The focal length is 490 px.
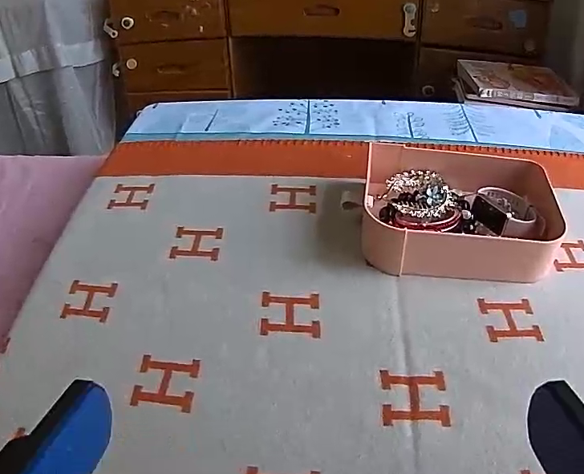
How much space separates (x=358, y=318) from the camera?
0.368 metres

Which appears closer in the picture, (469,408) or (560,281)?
(469,408)

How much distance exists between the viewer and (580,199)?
469 mm

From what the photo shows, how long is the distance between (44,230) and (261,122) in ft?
1.180

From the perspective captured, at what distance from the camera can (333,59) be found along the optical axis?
56.87 inches

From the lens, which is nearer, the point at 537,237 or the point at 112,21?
the point at 537,237

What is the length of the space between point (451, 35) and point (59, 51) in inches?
41.47

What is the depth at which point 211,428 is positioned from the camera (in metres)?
0.304

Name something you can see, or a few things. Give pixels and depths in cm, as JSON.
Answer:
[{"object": "wooden desk", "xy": [326, 21], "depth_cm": 116.4}, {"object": "pink box", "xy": [480, 257], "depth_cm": 37.5}, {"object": "white smartwatch", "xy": [516, 214], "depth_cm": 43.9}]

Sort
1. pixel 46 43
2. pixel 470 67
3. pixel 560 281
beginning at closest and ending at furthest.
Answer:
pixel 560 281 → pixel 470 67 → pixel 46 43

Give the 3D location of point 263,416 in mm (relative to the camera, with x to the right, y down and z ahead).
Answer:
(-19, 118, 309)

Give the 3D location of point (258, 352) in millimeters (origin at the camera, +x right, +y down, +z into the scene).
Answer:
(-24, 83, 350)

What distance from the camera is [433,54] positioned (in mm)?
1172

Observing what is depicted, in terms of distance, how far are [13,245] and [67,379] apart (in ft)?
1.341

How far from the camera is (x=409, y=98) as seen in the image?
1.277 m

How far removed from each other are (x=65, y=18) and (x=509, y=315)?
133.9 centimetres

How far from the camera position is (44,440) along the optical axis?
0.084 metres

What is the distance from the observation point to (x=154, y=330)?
1.209ft
